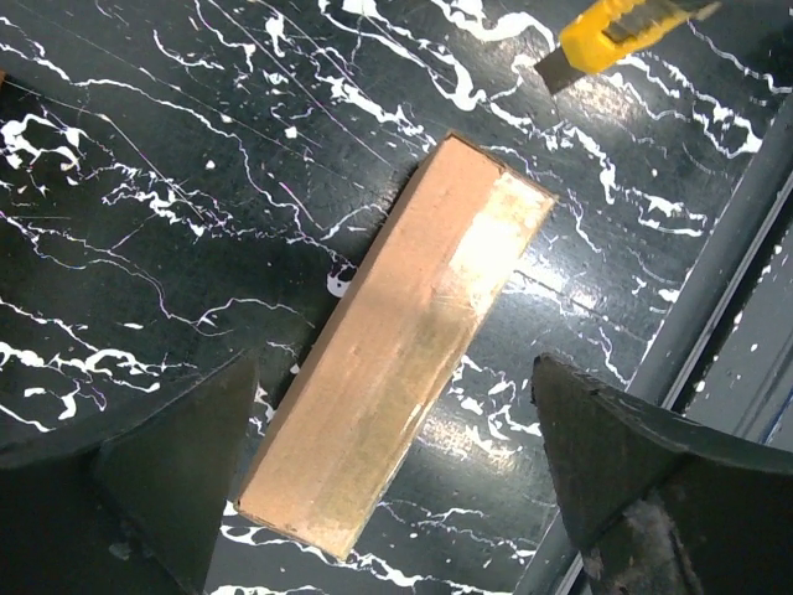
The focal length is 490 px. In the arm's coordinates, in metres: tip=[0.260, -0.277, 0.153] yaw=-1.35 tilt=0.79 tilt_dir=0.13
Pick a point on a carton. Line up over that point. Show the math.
Carton: pixel (397, 373)
Going straight down, the gripper lands at: (382, 339)
Offset right in the image ≈ 0.006 m
Offset up in the image ≈ -0.014 m
Image right, in the arm's axes = (cos(yaw), sin(yaw)) = (cos(-1.35), sin(-1.35)) = (0.219, -0.976)
Image up, in the arm's axes = (-sin(yaw), cos(yaw)) = (0.976, 0.219)
Move = offset right * image right + offset up * image up = 0.006 * (0.219, -0.976) + (-0.014) * (0.976, 0.219) = (-0.012, -0.009) m
Target = tip + move = (0.260, -0.277) + (-0.012, -0.009) = (0.248, -0.286) m
Length of the move = sqrt((-0.012)^2 + (-0.009)^2) = 0.015 m
Lined up already (within 0.02 m)? 0.015 < 0.02, so yes
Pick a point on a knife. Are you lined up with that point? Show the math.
Knife: pixel (607, 30)
Going straight down, the gripper lands at: (382, 339)
Offset right in the image ≈ 0.072 m
Offset up in the image ≈ 0.110 m
Image right, in the arm's axes = (cos(yaw), sin(yaw)) = (cos(-1.35), sin(-1.35)) = (0.219, -0.976)
Image up, in the arm's axes = (-sin(yaw), cos(yaw)) = (0.976, 0.219)
Move = offset right * image right + offset up * image up = 0.072 * (0.219, -0.976) + 0.110 * (0.976, 0.219) = (0.123, -0.046) m
Target = tip + move = (0.260, -0.277) + (0.123, -0.046) = (0.383, -0.323) m
Length of the move = sqrt(0.123^2 + (-0.046)^2) = 0.131 m
Lined up (within 0.02 m)? 0.131 >= 0.02, so no
